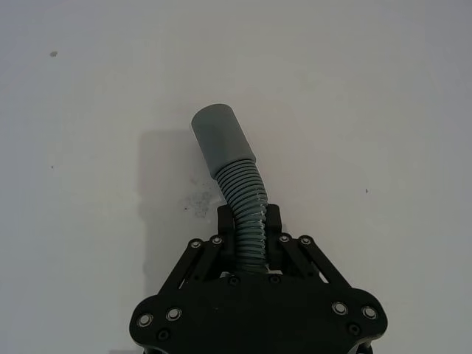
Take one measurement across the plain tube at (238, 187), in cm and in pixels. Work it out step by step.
True span ~ 2.4 cm
Edges: (223, 193), (261, 180)
Span in pixels = sqrt((261 - 223)**2 + (193 - 180)**2) = 40 px
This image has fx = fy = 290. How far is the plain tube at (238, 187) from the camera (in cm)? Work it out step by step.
Depth = focal length * true span / span in pixels = 290 * 2.4 / 40 = 17.4 cm
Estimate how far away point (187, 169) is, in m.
0.186
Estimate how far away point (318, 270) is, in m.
0.139
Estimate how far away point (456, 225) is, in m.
0.178
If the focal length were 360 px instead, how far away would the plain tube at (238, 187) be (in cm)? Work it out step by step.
Depth = focal length * true span / span in pixels = 360 * 2.4 / 40 = 21.6 cm
